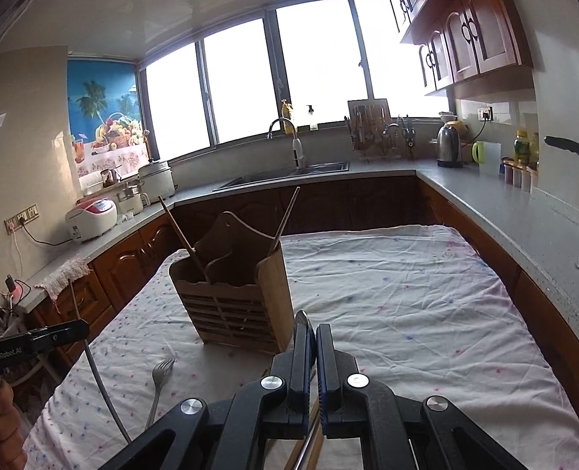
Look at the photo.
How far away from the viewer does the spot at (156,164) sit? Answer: 172.5 cm.
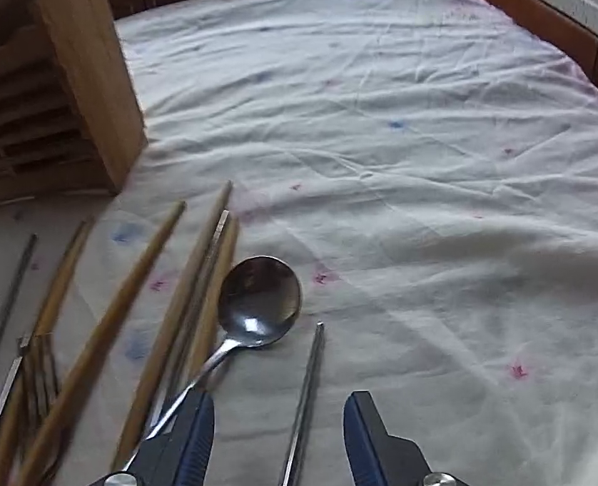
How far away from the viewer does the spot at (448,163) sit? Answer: 23.2 cm.
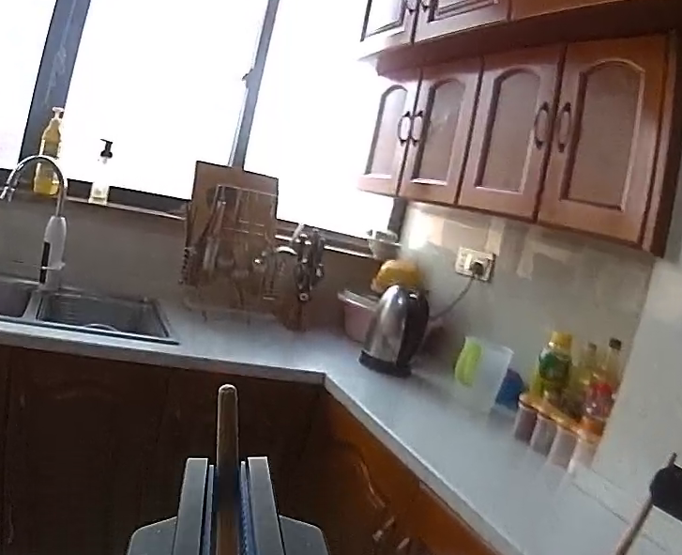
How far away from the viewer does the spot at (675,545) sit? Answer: 78.9 cm.
